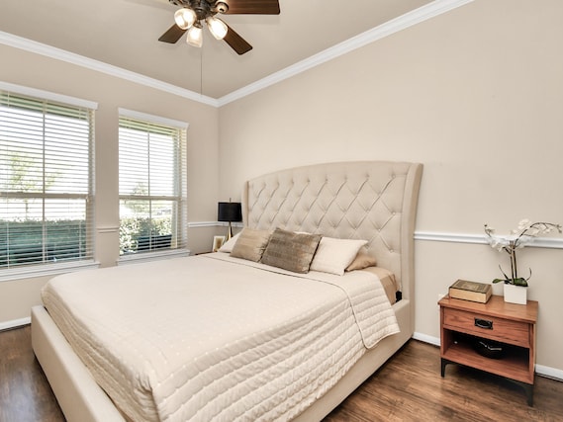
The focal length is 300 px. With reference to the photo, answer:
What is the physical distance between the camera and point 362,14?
2567 mm

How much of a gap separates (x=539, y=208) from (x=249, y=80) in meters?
3.30

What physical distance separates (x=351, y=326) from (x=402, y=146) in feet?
5.49

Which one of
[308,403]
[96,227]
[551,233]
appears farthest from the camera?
[96,227]

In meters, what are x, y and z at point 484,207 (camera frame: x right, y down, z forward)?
(1.53, -0.03, 2.27)

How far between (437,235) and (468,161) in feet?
2.06

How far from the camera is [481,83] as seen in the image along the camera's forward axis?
2.27 m

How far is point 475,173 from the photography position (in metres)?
2.30

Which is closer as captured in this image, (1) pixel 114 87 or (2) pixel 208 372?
(2) pixel 208 372

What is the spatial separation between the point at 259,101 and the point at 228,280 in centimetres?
268

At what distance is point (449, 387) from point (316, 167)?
7.10ft

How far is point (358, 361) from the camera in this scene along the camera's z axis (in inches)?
72.7

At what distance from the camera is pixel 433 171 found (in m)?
2.51

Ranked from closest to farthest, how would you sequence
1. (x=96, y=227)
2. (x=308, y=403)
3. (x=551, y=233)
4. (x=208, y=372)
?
(x=208, y=372)
(x=308, y=403)
(x=551, y=233)
(x=96, y=227)

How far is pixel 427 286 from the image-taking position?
2.56 metres

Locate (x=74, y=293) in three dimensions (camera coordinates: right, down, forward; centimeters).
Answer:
(-131, 52, 186)

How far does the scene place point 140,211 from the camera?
12.6 ft

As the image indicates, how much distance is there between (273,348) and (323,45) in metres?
2.93

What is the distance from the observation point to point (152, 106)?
3879 millimetres

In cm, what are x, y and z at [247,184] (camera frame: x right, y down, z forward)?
(-46, -36, 402)

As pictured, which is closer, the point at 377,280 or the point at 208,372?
the point at 208,372

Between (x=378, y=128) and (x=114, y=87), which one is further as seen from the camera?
(x=114, y=87)

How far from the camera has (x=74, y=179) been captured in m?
3.27
